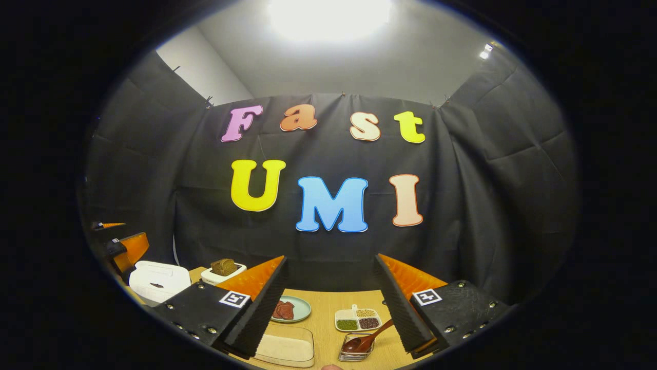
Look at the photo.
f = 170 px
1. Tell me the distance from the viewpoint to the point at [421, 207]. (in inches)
30.0 inches
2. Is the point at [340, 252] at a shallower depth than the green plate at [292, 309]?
no
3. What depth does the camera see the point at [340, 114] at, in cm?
89.8 centimetres
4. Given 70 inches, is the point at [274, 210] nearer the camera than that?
yes
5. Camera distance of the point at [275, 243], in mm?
734 millimetres
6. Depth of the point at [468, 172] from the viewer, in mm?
631 millimetres
